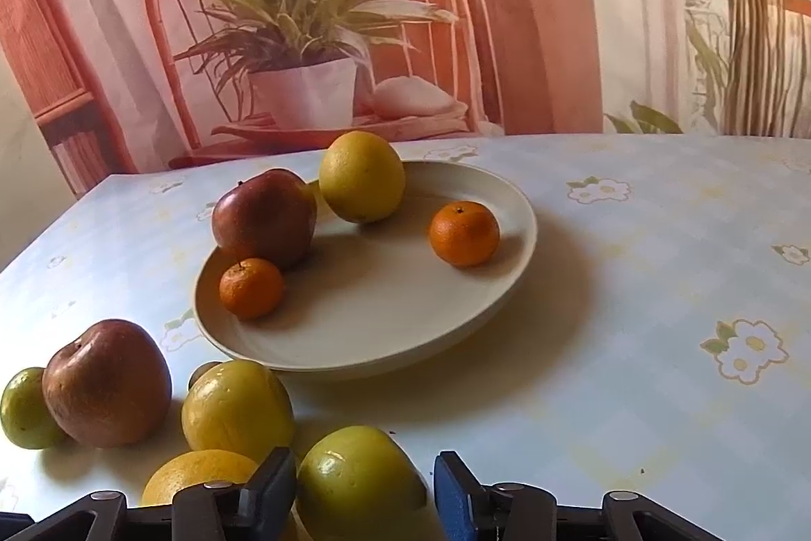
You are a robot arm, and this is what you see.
What's smaller in real life, the lemon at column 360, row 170 or the yellow-green fruit at column 360, row 491?
yellow-green fruit
Given the green fruit at column 28, row 421, is the lemon left or right of it in the image?
right
Versus the yellow-green fruit at column 360, row 491, is the green fruit at column 28, row 421 closer or farther in camera depth?
farther
